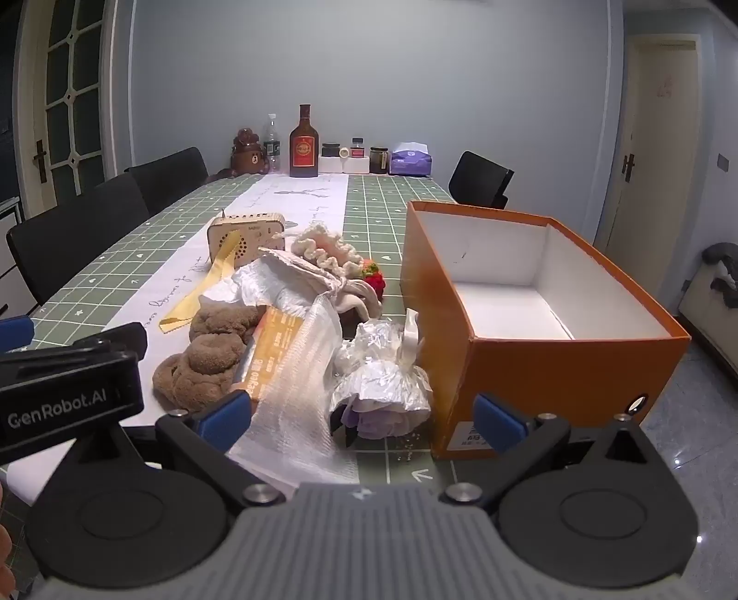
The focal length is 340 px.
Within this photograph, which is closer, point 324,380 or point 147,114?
point 324,380

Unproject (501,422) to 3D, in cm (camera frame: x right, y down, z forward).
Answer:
(4.6, 3.7, 10.6)

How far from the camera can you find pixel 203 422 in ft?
0.30

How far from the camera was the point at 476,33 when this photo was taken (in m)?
0.94

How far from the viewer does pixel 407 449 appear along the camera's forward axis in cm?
25.1

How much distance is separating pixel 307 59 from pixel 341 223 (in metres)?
0.82

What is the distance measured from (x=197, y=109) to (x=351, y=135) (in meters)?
0.62

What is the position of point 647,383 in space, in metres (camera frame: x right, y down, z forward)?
(0.233, 0.059, 0.207)

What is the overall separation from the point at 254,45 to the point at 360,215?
2.920ft

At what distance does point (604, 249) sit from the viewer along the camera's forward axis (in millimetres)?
2460

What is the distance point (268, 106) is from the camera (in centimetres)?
108.5

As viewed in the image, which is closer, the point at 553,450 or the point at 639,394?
the point at 553,450

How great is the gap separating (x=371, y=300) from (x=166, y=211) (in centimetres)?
67.7

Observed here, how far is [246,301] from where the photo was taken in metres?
0.34

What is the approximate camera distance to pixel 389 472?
0.764ft

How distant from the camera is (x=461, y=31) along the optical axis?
934 millimetres

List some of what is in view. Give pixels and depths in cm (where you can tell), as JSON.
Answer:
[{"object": "brown plush toy", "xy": [208, 360], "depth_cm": 24.5}, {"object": "yellow cloth", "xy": [195, 298]}, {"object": "white drawstring bag", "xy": [295, 273], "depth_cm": 35.1}]

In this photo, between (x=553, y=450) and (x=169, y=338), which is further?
(x=169, y=338)
